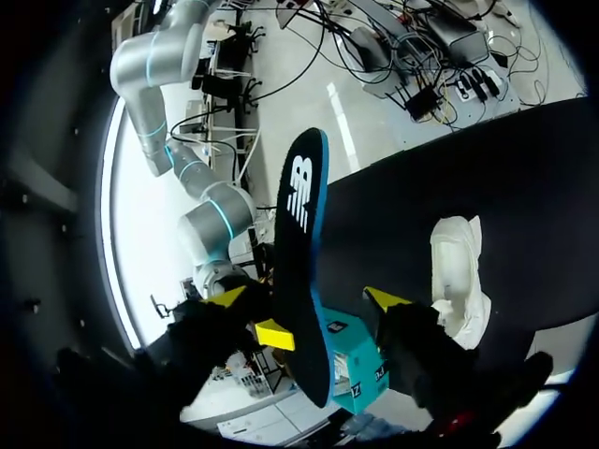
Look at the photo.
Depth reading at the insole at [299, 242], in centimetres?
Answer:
Approximately 13.9 cm
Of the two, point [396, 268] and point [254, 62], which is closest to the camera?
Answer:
Point [396, 268]
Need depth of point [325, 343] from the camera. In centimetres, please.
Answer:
Approximately 11.6 cm
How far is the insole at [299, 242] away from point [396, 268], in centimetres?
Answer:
Approximately 36.3 cm
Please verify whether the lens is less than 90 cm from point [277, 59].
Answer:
No
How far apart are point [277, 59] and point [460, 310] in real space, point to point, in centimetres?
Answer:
Approximately 303.5 cm
